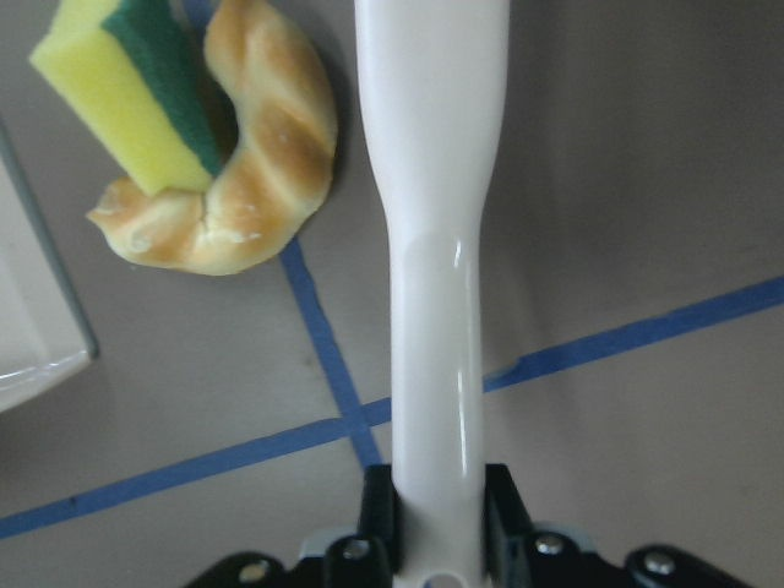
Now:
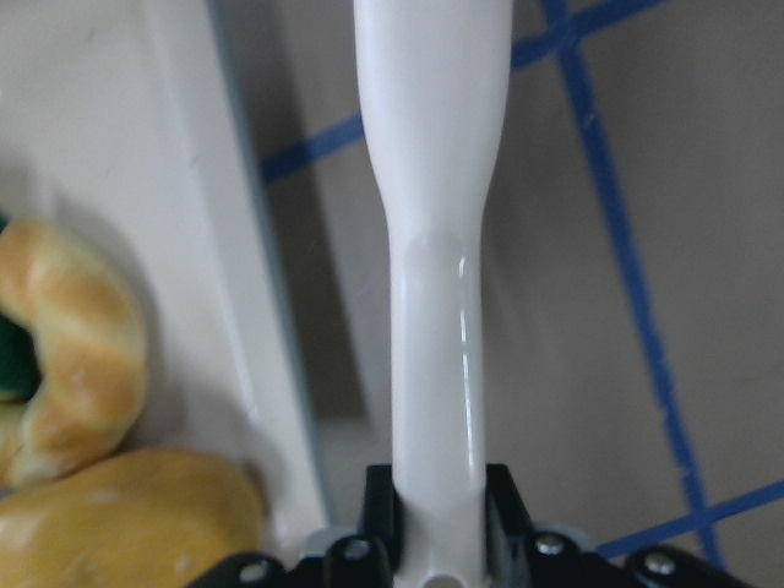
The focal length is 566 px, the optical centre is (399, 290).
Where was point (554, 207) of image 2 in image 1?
hidden
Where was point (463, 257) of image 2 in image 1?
moved
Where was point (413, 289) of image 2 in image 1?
moved
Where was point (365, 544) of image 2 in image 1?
on the gripper
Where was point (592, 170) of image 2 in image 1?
hidden
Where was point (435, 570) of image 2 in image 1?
moved
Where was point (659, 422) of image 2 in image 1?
out of view
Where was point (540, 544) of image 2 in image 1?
on the gripper
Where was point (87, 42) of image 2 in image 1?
out of view
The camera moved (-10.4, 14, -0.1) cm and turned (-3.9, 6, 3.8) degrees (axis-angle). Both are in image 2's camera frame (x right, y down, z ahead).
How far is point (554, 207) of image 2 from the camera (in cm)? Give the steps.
Match in image 1: hidden, so can't triangulate
Depth by eye ≈ 24.9 cm
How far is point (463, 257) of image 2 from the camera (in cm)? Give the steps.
Match in image 1: it moved, so can't triangulate
Depth by eye ≈ 14.0 cm
